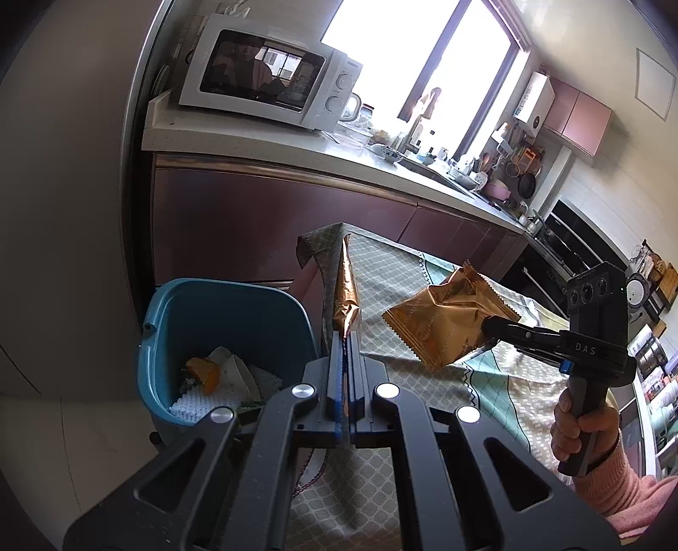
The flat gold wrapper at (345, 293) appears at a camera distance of 0.145 m.
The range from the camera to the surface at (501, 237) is 1.408 m.
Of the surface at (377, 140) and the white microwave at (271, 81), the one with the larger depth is the surface at (377, 140).
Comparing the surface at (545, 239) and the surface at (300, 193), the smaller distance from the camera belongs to the surface at (300, 193).
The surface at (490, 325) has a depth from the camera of 0.195 m.
